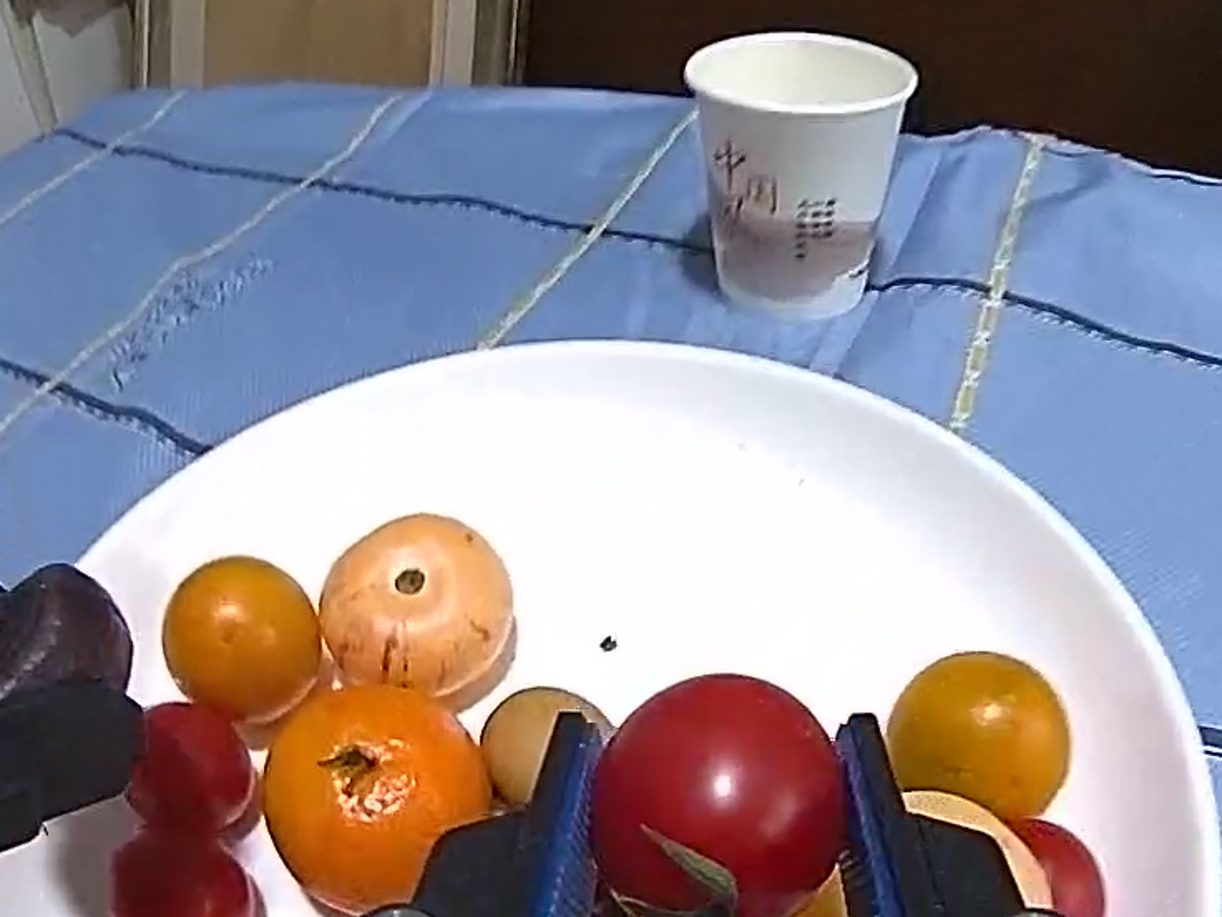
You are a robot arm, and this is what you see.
Someone meant to say 'the right one' of the pale peach-coloured fruit at [419, 605] and the red tomato at [723, 801], as the camera sees them, but said 'the left one' by mistake. Which did they intend, the red tomato at [723, 801] or the pale peach-coloured fruit at [419, 605]? -> the red tomato
Trimming the picture strip by strip from its top, does the orange mandarin at [366, 818] survive longer than the pale peach-coloured fruit at [419, 605]? -> yes
If the pale peach-coloured fruit at [419, 605] and the red tomato at [723, 801] swapped places, would the pale peach-coloured fruit at [419, 605] end up closer to the camera than it is now? -> yes
If I tell a helper to swap the pale peach-coloured fruit at [419, 605] with the red tomato at [723, 801], in which direction would they carry the red tomato at [723, 801] across the image, left or right? -> left
If the red tomato at [723, 801] and the pale peach-coloured fruit at [419, 605] were towed in a line straight toward the camera, would the pale peach-coloured fruit at [419, 605] be in front? -> no
Which has less clearance from the photo's bottom edge, the orange mandarin at [366, 818] or the pale peach-coloured fruit at [419, 605]? -> the orange mandarin
